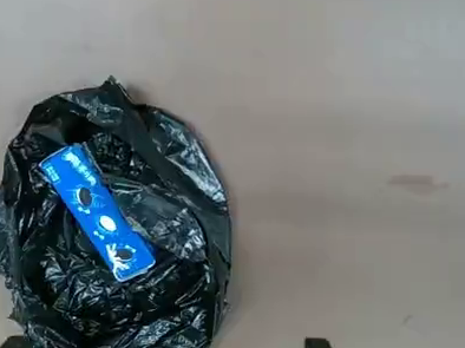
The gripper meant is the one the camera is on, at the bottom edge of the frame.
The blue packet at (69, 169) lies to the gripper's left.
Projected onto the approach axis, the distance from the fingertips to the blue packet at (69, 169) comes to 37.6 cm.
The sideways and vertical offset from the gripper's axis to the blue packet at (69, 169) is 14.4 cm to the left and 3.4 cm up.
